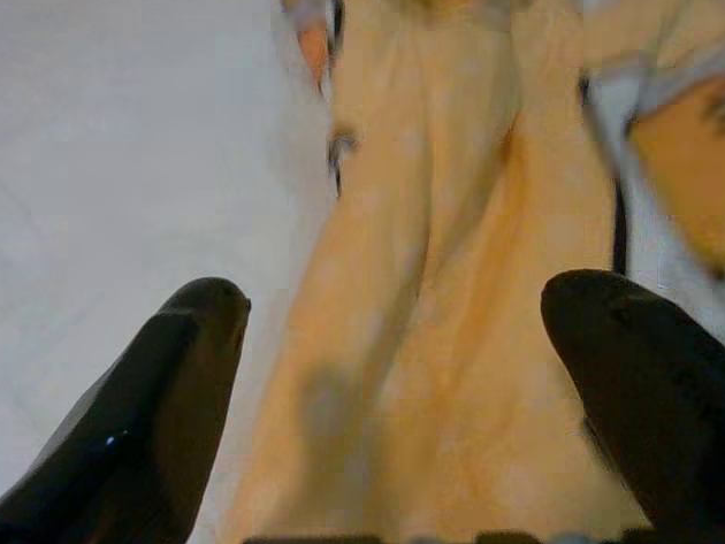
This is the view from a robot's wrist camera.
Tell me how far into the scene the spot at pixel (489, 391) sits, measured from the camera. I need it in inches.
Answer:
approximately 7.0 inches
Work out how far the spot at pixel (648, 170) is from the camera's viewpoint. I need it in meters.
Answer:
approximately 0.217 meters
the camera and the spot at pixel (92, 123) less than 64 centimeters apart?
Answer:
yep
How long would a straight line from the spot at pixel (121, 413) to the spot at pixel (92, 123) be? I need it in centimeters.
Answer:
approximately 37.5 centimeters
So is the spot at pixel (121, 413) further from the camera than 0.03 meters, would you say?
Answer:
yep
